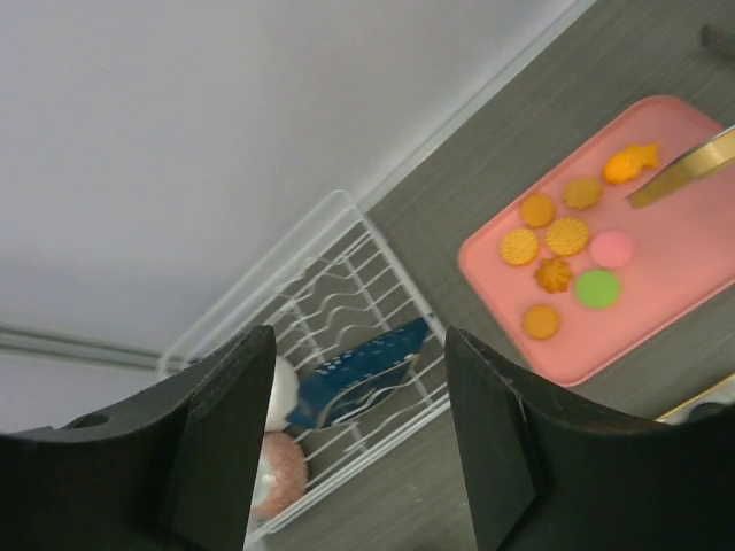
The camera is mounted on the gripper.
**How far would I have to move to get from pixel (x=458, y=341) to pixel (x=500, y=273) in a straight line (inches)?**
About 17.9in apart.

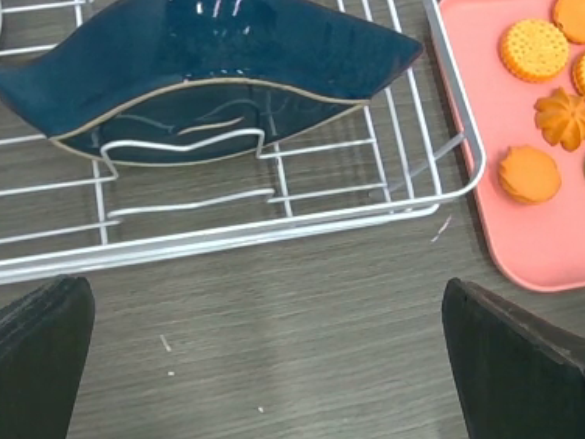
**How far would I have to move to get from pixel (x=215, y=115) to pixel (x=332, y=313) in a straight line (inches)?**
About 5.6in apart.

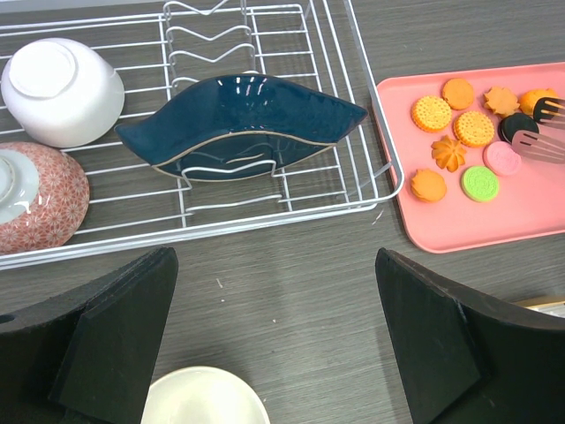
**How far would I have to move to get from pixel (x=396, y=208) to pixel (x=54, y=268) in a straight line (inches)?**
About 14.3in apart.

